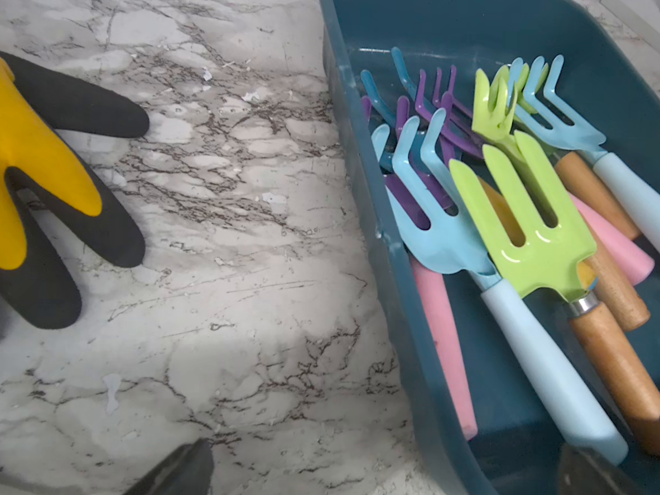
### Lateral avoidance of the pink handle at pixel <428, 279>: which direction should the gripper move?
left

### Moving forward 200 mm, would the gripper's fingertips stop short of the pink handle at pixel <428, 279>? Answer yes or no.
no

